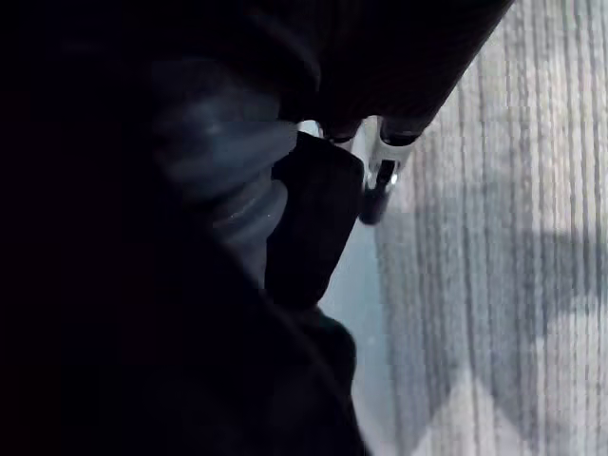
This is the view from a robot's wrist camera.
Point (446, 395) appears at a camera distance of 29.0 centimetres.
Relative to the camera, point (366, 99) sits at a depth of 7.8 centimetres.
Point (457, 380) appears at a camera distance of 28.5 centimetres.
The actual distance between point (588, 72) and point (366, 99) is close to 27.8 centimetres.
